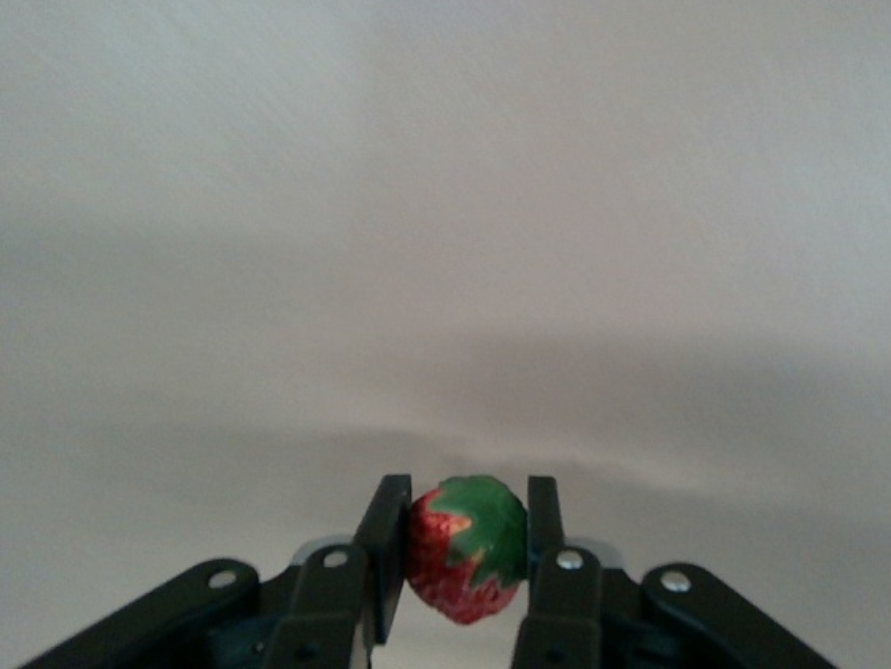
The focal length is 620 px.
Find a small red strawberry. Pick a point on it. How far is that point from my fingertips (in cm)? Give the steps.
Where the fingertips would meet: at (471, 514), depth ≈ 16.4 cm
Small red strawberry: at (467, 525), depth ≈ 13.6 cm
Ahead = object depth − fingertip depth = 13.6 − 16.4 = -2.8 cm
Right of the fingertips ≈ 0.1 cm
Down from the fingertips ≈ -0.7 cm
Straight-line distance = √(ahead² + right² + down²) = √((-2.8)² + 0.1² + (-0.7)²) = 2.9 cm
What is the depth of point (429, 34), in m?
0.178
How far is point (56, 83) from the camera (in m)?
0.178
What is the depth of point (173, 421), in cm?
19.2
